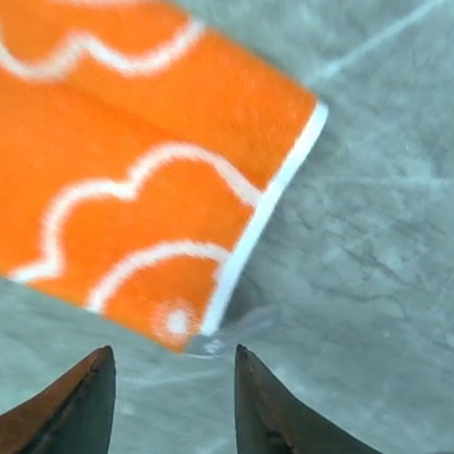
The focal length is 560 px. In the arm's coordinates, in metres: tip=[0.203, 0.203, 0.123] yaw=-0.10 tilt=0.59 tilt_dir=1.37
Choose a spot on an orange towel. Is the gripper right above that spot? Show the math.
Orange towel: at (28, 116)
Going straight down, the gripper lands at: (168, 280)
Error right in the picture ≈ -0.053 m
Error up in the picture ≈ 0.065 m
Picture right, in the arm's axes = (cos(yaw), sin(yaw)) = (cos(-0.10), sin(-0.10)) = (0.995, -0.100)
Picture up, in the arm's axes = (-sin(yaw), cos(yaw)) = (0.100, 0.995)
Move = error right · picture right + error up · picture up = -0.053 · (0.995, -0.100) + 0.065 · (0.100, 0.995) = (-0.046, 0.070) m
New position = tip + move = (0.203, 0.203) + (-0.046, 0.070) = (0.157, 0.273) m
Distance to move = √((-0.046)² + 0.070²) = 0.084 m
Lined up (within 0.02 m)? 0.084 ≥ 0.02, so no
